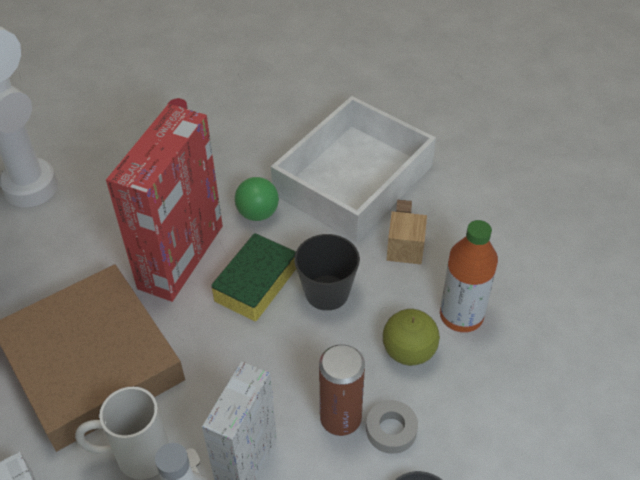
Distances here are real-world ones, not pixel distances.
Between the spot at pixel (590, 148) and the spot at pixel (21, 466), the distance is 97.8 centimetres.
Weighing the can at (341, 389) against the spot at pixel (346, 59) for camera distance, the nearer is the can at (341, 389).
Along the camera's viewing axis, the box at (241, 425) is 89.7 centimetres out.
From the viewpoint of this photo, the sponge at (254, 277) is 117.2 centimetres away.
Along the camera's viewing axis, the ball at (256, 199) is 124.2 centimetres out.
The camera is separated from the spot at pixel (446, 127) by 142.4 centimetres.
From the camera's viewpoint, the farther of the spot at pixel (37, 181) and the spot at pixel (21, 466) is the spot at pixel (37, 181).
